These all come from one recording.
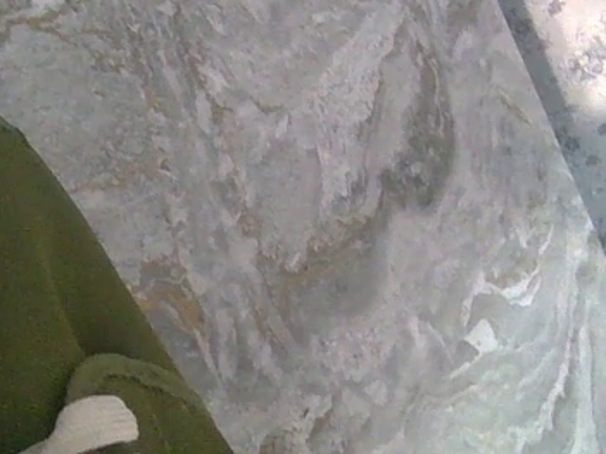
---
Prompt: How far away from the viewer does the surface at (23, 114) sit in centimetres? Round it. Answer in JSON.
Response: {"estimate_cm": 20}

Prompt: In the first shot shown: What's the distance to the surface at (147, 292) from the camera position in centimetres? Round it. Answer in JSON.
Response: {"estimate_cm": 22}

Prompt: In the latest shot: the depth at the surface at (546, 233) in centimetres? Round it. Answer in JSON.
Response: {"estimate_cm": 50}

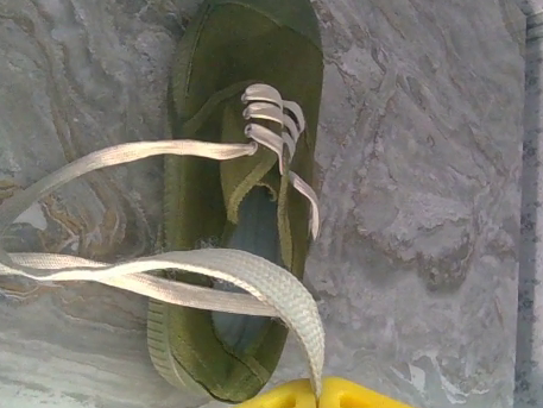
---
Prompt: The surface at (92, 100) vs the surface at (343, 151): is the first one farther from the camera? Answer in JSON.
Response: {"estimate": false}

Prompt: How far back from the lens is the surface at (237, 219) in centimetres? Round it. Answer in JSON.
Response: {"estimate_cm": 26}

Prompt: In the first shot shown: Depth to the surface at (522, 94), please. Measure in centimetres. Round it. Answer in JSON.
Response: {"estimate_cm": 52}

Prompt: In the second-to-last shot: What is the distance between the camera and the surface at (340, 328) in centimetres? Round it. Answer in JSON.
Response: {"estimate_cm": 30}

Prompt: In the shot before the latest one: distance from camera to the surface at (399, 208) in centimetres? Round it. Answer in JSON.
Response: {"estimate_cm": 36}

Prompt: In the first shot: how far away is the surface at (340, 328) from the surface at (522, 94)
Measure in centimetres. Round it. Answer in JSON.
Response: {"estimate_cm": 30}

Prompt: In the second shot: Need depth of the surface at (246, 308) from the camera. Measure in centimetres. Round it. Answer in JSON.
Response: {"estimate_cm": 24}

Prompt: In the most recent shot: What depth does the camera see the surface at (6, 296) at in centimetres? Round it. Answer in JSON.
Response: {"estimate_cm": 22}

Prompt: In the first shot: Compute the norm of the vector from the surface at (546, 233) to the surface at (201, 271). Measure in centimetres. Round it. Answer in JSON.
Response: {"estimate_cm": 33}

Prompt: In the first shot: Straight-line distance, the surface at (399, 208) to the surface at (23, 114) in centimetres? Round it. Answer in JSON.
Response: {"estimate_cm": 20}

